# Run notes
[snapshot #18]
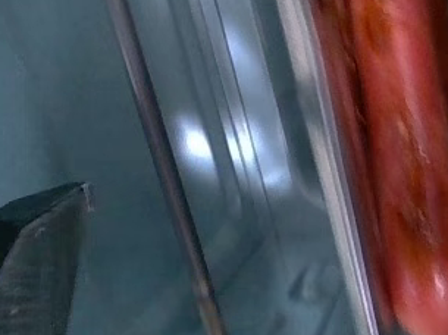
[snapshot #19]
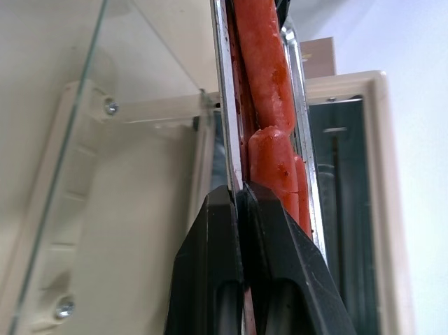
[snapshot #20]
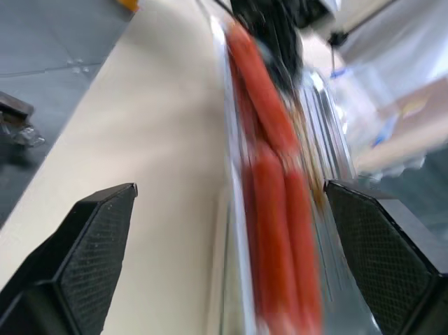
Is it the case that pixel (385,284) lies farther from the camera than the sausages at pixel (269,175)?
No.
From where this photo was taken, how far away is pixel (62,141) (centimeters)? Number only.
19.6
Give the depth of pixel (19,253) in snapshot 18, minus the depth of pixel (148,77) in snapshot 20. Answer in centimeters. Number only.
-21.3
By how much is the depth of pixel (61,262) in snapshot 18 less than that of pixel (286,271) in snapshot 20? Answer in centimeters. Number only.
3.6
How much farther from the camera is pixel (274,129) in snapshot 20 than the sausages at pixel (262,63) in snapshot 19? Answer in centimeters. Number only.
4.2
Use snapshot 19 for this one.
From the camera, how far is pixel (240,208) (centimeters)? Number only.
8.1
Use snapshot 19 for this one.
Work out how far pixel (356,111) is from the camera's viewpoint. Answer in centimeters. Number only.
23.0
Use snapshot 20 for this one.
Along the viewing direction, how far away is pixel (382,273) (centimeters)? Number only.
6.8
